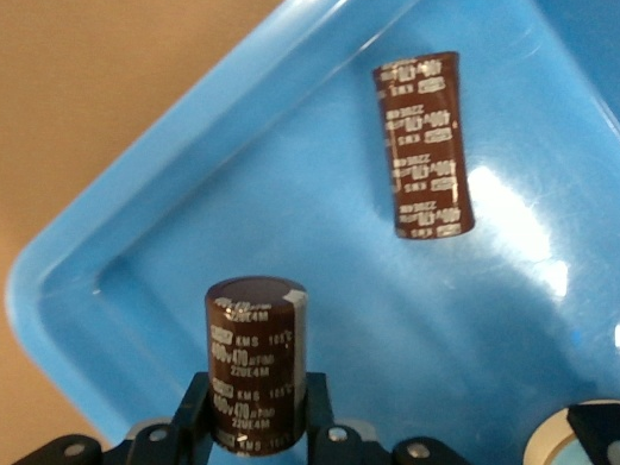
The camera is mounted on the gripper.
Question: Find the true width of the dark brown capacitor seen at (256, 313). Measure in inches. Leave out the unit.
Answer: 1.0

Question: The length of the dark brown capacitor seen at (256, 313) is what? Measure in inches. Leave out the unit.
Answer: 2.0

